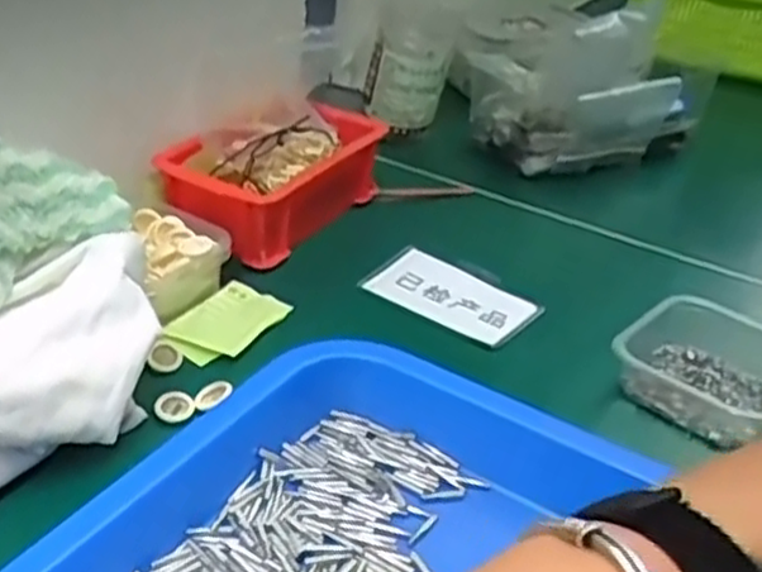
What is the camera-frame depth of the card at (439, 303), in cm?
52.4
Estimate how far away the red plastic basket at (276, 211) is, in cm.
59.0
